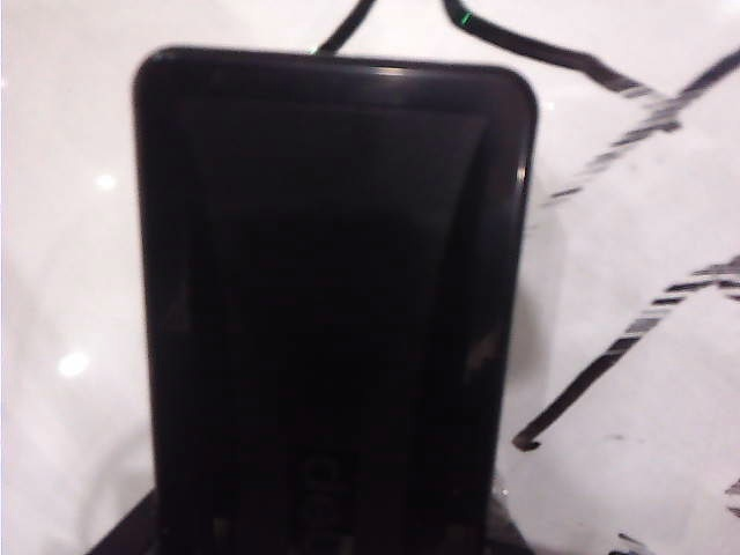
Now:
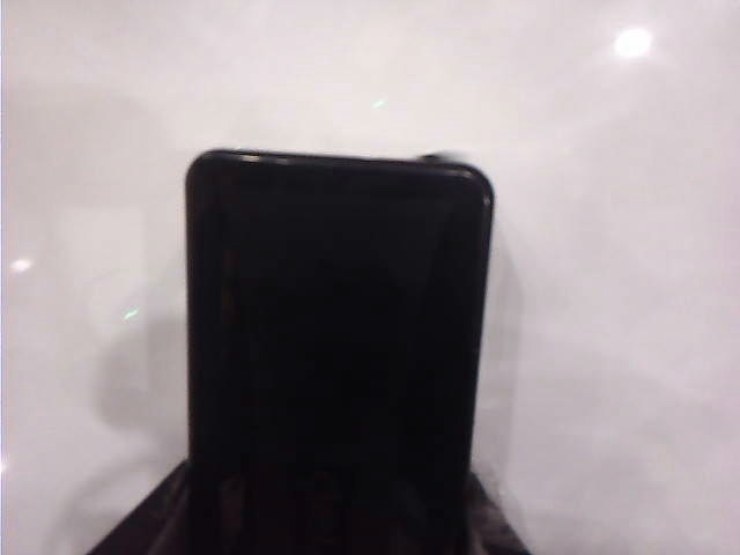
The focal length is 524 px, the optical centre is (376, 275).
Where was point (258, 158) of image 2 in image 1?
moved
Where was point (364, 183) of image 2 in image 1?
moved
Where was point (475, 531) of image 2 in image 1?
on the gripper
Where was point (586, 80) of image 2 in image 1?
out of view
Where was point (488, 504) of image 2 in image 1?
on the gripper
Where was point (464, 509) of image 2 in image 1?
on the gripper
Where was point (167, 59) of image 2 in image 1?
out of view
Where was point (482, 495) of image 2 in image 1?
on the gripper
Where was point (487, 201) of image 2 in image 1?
on the gripper
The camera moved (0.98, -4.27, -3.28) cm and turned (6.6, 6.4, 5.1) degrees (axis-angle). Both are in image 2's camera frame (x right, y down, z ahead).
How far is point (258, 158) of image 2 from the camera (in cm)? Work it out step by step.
Match in image 1: it moved, so can't triangulate
Depth ~ 8.5 cm
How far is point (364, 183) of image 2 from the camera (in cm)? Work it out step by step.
Match in image 1: it moved, so can't triangulate
Depth ~ 8.5 cm
